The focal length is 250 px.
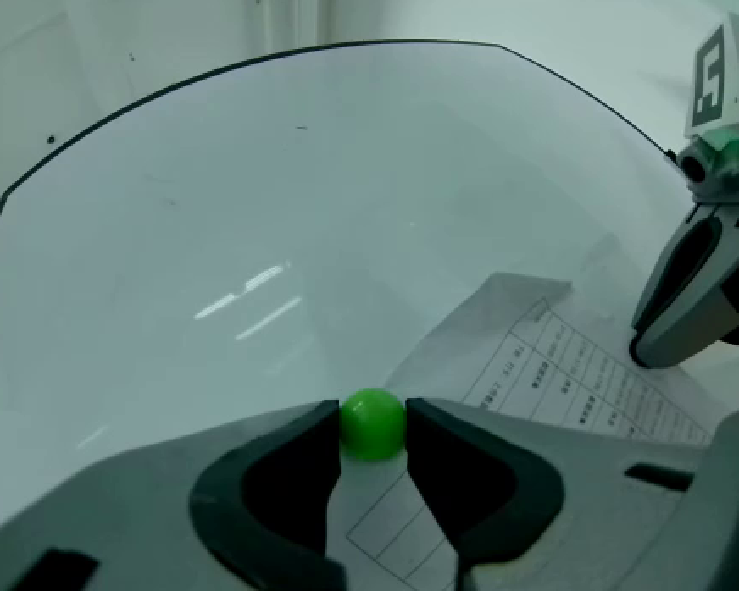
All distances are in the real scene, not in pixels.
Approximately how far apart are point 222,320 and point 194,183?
12.4cm

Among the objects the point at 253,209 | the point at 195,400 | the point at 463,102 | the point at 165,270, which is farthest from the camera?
the point at 463,102

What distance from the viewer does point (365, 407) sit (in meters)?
0.109

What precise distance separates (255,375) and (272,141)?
0.193m

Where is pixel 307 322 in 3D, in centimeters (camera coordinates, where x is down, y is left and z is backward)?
(1.4, 3.2, -12.9)

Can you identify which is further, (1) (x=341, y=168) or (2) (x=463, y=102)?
(2) (x=463, y=102)

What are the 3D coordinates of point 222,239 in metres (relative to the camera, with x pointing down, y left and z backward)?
(-0.034, 0.093, -0.146)

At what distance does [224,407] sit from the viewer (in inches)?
4.23

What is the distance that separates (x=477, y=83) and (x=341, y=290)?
0.410 m

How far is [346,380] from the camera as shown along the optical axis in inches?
4.66

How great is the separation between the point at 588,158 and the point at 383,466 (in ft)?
1.327

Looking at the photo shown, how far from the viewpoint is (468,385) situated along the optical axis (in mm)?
121

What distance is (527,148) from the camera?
0.228 metres

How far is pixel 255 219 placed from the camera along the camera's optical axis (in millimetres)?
155

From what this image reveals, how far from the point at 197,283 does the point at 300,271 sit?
62mm

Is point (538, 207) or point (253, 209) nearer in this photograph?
point (253, 209)

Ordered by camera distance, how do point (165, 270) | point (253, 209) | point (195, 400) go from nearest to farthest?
point (195, 400), point (165, 270), point (253, 209)

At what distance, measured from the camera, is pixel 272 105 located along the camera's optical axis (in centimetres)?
22.4

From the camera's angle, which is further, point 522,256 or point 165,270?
point 522,256

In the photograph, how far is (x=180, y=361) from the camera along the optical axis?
114 mm

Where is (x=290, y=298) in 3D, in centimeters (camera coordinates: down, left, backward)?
(0.2, 4.2, -13.4)

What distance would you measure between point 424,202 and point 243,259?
12.7cm

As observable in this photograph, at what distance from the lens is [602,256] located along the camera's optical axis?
169 mm
